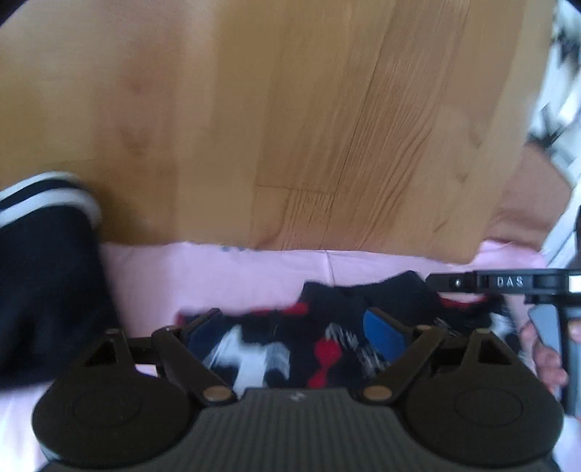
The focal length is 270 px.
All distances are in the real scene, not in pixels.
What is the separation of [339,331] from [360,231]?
14.9cm

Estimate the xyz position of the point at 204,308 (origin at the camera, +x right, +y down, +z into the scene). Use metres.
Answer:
(-0.086, 0.058, 0.241)

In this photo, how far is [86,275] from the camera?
0.558 ft

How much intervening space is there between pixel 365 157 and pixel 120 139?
25.2 cm

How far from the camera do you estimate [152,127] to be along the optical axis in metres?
0.207

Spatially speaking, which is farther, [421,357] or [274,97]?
[274,97]

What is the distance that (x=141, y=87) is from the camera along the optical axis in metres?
0.179

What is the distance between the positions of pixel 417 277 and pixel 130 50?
39.4cm

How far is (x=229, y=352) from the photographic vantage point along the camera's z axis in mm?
186

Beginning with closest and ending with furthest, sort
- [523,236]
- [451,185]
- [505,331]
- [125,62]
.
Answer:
[125,62]
[505,331]
[451,185]
[523,236]

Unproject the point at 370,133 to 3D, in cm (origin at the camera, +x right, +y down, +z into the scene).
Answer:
(7.7, -11.6, 24.8)

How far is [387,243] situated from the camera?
350mm

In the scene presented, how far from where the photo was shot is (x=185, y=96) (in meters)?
0.195

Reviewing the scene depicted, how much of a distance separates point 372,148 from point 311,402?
0.261 m

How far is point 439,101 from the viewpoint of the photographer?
0.749 feet

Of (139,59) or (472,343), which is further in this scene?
(139,59)

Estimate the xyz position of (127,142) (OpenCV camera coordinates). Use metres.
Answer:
(-0.163, -0.102, 0.209)

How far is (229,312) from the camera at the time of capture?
0.794 ft

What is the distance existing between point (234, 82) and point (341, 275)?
0.789 ft

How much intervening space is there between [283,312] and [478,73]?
340 mm

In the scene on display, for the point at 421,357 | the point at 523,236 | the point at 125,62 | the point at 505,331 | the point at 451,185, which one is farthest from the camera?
the point at 523,236

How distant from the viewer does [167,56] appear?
0.166m

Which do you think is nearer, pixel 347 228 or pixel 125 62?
pixel 125 62
